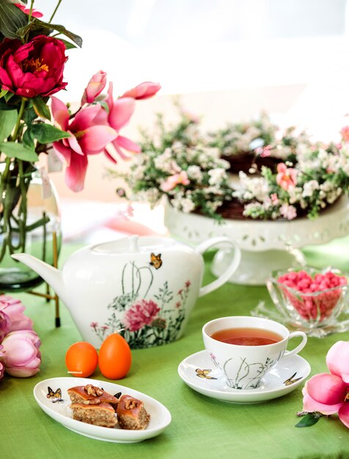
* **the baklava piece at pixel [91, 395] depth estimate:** 1.06 meters
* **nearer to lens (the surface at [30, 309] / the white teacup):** The white teacup
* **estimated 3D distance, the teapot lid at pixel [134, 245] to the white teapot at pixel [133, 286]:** 0.05 meters
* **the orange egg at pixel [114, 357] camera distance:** 1.17 meters
